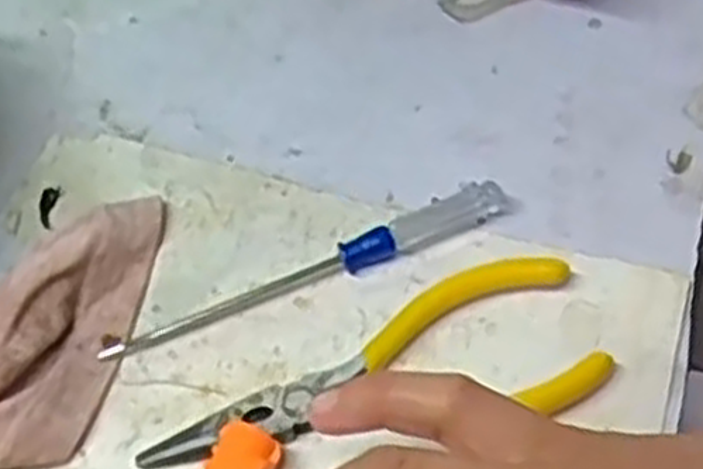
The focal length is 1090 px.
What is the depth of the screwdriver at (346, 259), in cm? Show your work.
Opposite edges: (114, 360), (503, 192)
Actual size across the view ≈ 12.7 cm
Apparent size = √((503 − 114)² + (360 − 192)²) = 424 px
Depth = focal length × actual size ÷ apparent size = 1090 × 12.7 ÷ 424 = 32.6 cm
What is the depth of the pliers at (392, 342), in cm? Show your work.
Opposite edges: (158, 443), (613, 375)
Actual size across the view ≈ 13.1 cm
Apparent size = √((613 − 158)² + (443 − 375)²) = 460 px
Depth = focal length × actual size ÷ apparent size = 1090 × 13.1 ÷ 460 = 31.0 cm
